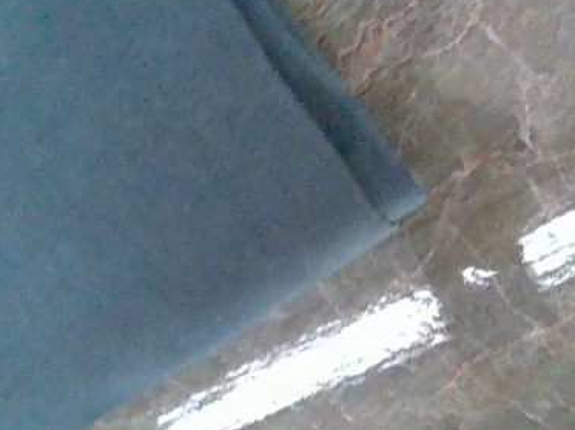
Estimate, in the real 3D scene, the distance from the surface at column 535, row 359 to the surface at column 168, row 319.
~82 mm.

Estimate, in the real 3D scene, the distance from the surface at column 269, row 392 to the surface at column 65, row 215.
~61 mm.

Estimate, in the real 3D scene, the distance from the surface at column 420, row 272 to the surface at column 2, row 378.
~105 mm.

Give the depth of the surface at column 168, row 319 relative to the camera.
~135 mm.

